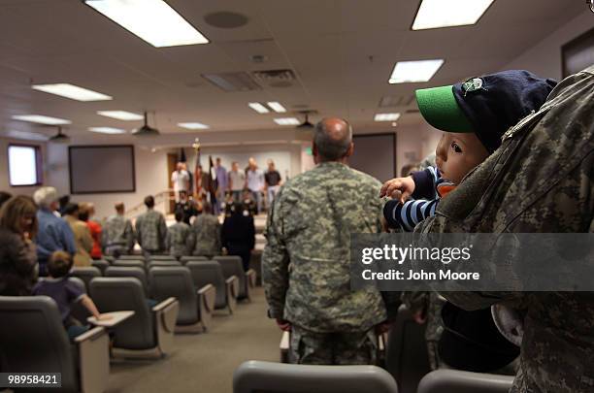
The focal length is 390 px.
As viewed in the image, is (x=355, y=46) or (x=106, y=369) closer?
(x=106, y=369)

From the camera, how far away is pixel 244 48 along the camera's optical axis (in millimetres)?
4207

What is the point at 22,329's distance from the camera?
237 cm

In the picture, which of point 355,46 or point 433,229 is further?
point 355,46

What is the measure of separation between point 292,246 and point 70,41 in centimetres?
346

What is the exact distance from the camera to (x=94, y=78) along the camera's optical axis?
528 cm

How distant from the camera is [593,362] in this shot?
19.3 inches

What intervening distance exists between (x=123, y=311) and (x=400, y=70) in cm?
450

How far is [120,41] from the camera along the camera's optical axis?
12.7 feet

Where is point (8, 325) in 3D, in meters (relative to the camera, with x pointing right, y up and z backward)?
(-1.75, -0.78, -2.37)

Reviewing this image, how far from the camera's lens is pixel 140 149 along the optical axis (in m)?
13.8

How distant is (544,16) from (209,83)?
4.27 m

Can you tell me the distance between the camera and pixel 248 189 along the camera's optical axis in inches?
461

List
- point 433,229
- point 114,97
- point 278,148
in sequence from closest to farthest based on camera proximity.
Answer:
point 433,229 → point 114,97 → point 278,148

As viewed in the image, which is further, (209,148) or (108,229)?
(209,148)

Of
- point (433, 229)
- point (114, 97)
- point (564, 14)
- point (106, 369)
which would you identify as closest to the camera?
point (433, 229)

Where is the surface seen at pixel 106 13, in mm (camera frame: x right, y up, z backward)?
(-1542, 1483, -3168)

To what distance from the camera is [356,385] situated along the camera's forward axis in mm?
1012

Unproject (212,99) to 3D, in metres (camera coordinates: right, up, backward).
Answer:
(-1.55, 1.77, -7.13)

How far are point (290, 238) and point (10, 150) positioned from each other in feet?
43.8

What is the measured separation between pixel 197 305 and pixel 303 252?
3.03 m

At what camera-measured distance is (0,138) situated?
11.5 m

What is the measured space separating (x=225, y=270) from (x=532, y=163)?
5.41 metres
